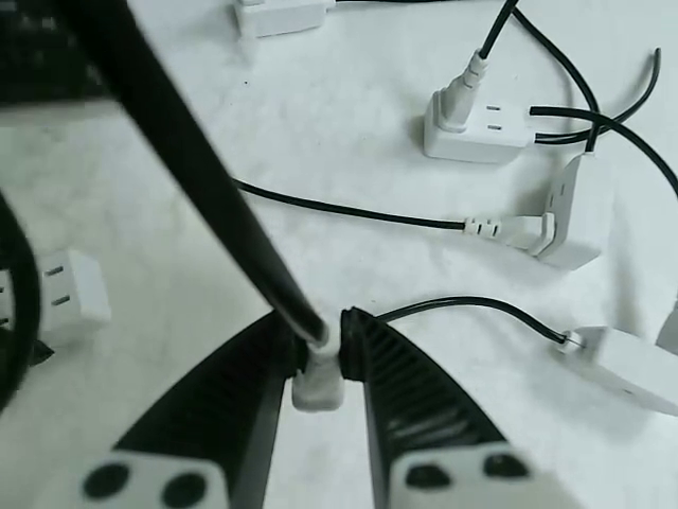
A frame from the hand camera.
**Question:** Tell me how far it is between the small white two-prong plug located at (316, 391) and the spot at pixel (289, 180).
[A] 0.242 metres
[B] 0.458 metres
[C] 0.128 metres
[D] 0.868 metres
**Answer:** [C] 0.128 metres

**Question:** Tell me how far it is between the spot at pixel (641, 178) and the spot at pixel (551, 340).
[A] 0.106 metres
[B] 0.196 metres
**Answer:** [A] 0.106 metres

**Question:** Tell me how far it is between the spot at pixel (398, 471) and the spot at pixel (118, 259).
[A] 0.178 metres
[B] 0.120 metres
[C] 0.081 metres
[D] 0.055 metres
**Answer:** [A] 0.178 metres

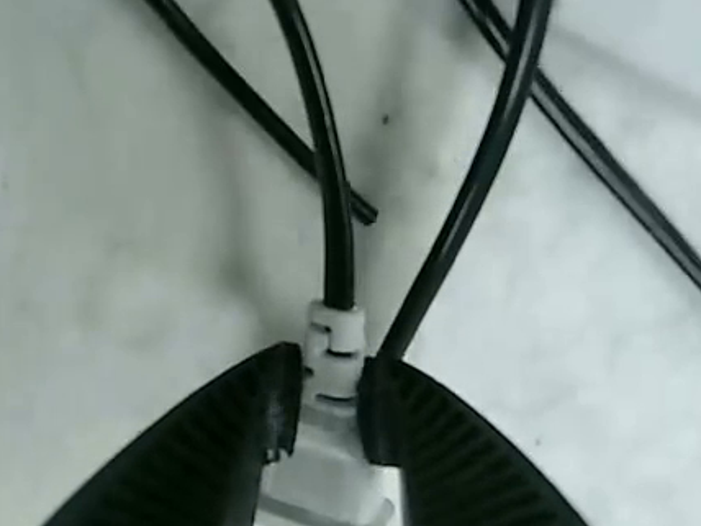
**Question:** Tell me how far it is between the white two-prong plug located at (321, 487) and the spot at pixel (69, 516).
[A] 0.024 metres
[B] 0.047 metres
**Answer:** [B] 0.047 metres

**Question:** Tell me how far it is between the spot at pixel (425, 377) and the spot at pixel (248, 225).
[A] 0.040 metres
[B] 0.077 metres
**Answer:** [A] 0.040 metres

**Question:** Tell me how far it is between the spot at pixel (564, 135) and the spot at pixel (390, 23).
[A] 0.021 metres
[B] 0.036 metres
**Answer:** [B] 0.036 metres

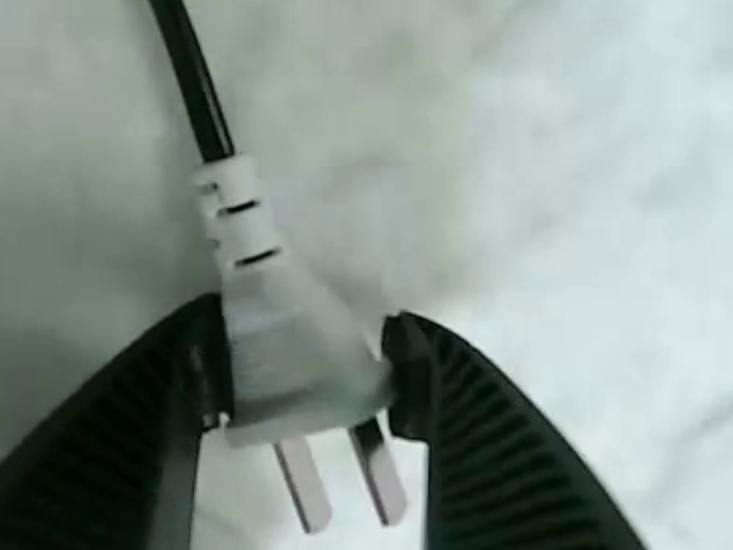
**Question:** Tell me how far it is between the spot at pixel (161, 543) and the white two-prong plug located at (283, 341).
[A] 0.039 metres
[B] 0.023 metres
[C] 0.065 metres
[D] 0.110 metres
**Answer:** [A] 0.039 metres

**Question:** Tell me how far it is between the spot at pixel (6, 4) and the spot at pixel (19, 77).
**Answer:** 0.011 metres.

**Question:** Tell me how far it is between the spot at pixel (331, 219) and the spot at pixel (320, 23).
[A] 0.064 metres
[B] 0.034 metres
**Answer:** [B] 0.034 metres

